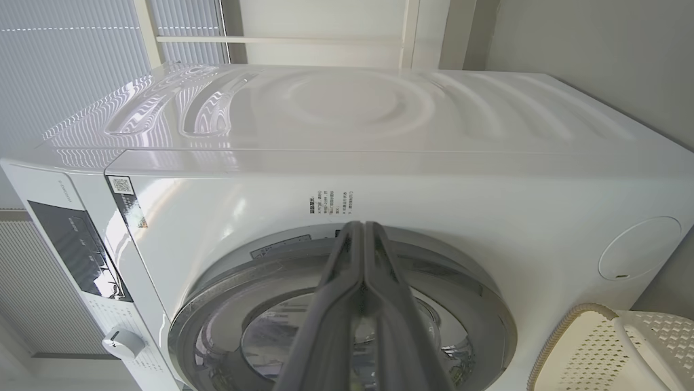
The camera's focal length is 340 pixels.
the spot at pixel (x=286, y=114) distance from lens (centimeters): 40
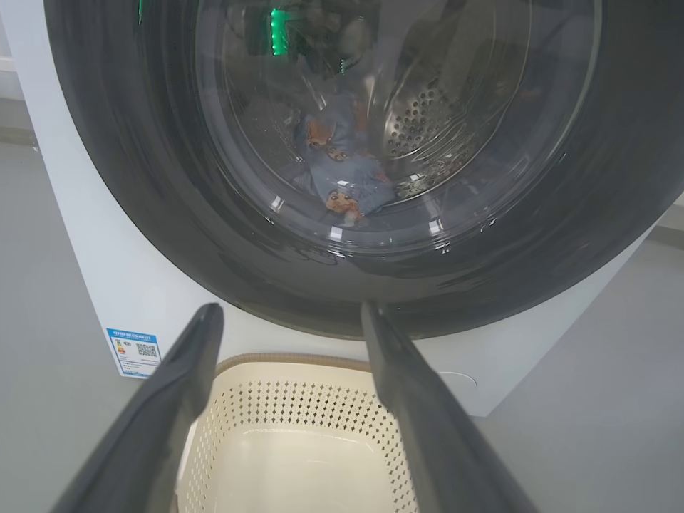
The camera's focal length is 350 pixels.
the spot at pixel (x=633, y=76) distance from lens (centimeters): 25
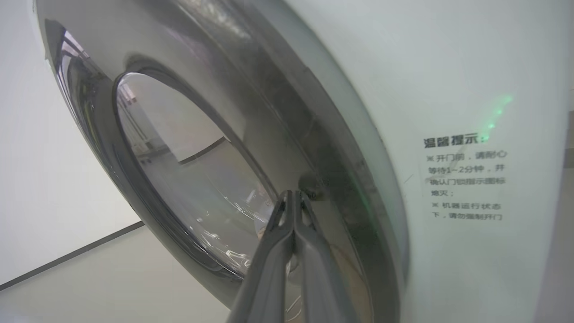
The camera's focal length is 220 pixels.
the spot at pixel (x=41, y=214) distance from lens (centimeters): 103
